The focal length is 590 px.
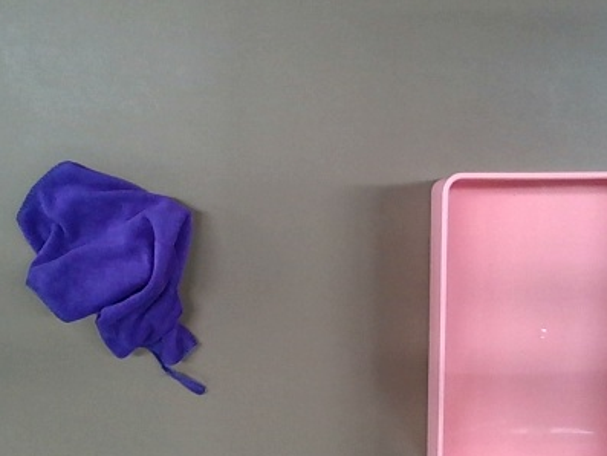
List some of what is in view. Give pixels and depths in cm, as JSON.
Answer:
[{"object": "empty pink bin", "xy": [434, 332], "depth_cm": 51.5}]

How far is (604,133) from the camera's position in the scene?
21.19 inches

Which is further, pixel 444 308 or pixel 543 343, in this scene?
pixel 543 343

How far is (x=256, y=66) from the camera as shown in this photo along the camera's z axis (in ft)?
1.780

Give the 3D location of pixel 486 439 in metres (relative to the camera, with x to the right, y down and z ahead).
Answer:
(0.186, 0.215, 0.576)

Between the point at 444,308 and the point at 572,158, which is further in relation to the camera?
the point at 572,158

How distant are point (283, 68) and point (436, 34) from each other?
139 mm

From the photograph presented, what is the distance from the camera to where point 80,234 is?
21.85 inches

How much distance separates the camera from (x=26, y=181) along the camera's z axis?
56.3cm

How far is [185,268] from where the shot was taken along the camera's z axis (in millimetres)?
568

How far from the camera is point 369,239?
0.558 metres

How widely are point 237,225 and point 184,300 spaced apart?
0.295 ft

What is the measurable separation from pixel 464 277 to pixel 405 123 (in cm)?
15.5

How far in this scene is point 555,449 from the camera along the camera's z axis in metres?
0.575

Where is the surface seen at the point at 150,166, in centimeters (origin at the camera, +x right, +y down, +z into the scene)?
(-14.0, -5.6, 55.8)

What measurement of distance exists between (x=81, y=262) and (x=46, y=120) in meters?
0.134

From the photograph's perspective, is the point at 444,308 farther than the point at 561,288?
No

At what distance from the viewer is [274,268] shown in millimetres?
565
